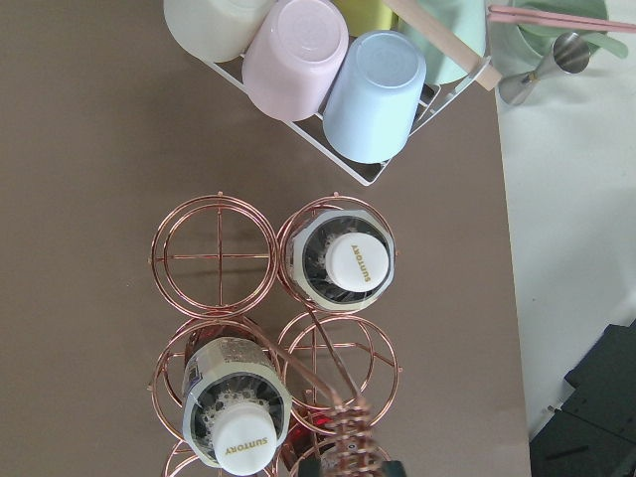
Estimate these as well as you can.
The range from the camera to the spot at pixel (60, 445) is 42 centimetres.
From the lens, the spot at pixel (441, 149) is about 49 centimetres away.
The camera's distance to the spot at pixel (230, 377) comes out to 27 centimetres.
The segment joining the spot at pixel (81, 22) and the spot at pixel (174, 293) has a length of 28 centimetres.
